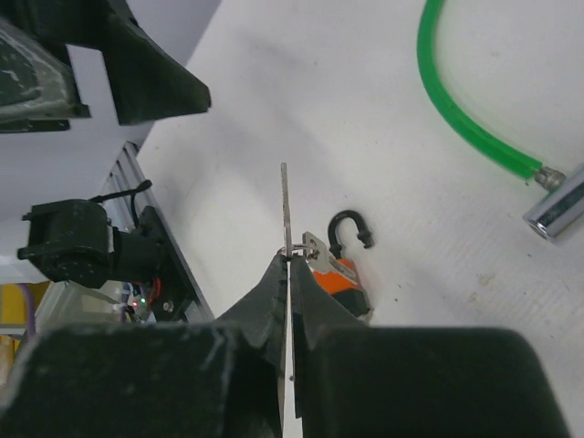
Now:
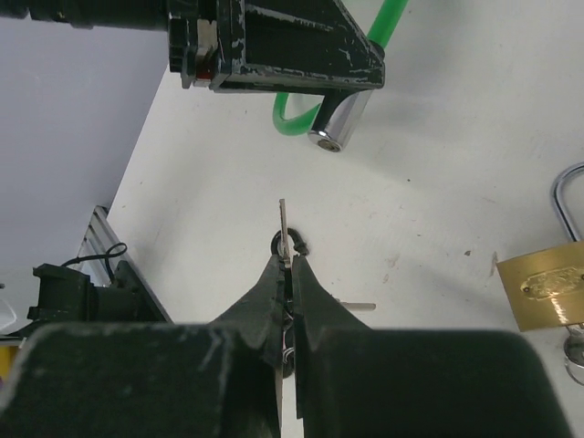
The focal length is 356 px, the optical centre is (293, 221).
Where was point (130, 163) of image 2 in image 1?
hidden
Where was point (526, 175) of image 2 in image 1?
out of view
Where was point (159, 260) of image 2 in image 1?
[190, 213]
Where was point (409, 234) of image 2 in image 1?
[511, 248]
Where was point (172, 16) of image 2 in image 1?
moved
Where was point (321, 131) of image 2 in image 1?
moved
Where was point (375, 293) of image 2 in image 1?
[453, 307]
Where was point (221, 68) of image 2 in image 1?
moved
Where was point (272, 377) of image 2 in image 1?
on the gripper
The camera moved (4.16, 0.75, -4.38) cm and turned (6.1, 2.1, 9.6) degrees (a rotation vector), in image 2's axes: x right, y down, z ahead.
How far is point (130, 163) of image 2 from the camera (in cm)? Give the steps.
Match in image 1: hidden, so can't triangulate
Depth ≈ 63.6 cm
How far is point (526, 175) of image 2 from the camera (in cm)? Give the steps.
Match in image 1: out of view, so can't triangulate
Depth ≈ 21.4 cm
